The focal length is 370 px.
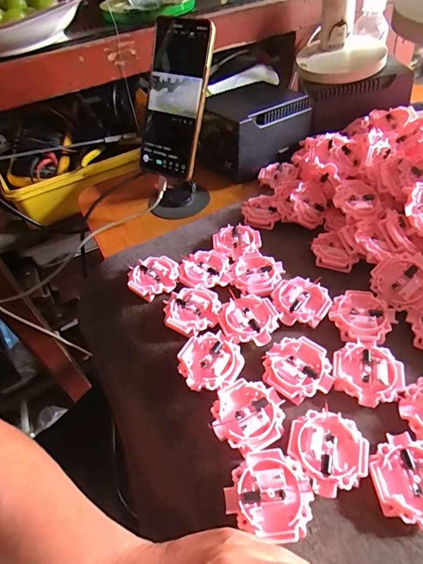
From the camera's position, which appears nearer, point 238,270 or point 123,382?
point 123,382

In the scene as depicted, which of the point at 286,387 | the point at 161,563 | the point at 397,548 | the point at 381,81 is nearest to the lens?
the point at 161,563

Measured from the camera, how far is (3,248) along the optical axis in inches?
22.62

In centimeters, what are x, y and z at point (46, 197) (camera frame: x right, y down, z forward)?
(-25.1, -12.9, 56.0)

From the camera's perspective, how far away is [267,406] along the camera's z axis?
0.282m

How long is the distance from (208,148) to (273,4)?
0.825ft

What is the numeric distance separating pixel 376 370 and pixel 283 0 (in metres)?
0.562

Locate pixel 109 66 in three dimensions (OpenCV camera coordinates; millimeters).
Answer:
(-133, -281, 477)

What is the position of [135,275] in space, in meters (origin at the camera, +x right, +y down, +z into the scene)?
(-0.080, -0.007, 0.387)

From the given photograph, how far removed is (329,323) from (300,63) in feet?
1.444

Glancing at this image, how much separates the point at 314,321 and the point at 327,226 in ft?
0.460

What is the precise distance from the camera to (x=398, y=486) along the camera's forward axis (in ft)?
0.799

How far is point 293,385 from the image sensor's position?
0.290m

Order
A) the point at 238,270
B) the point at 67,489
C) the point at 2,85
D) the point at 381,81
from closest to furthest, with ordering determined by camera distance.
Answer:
the point at 67,489 → the point at 238,270 → the point at 2,85 → the point at 381,81

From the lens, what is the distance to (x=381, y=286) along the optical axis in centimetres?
34.9

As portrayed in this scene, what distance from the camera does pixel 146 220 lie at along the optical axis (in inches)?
18.71

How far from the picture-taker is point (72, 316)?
2.555 feet

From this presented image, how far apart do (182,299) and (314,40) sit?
1.705ft

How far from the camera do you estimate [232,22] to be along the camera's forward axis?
53.0 cm

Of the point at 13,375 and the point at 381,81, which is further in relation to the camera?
the point at 13,375

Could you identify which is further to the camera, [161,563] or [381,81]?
[381,81]

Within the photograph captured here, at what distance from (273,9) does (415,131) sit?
0.311 meters

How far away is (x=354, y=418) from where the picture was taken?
0.283 metres
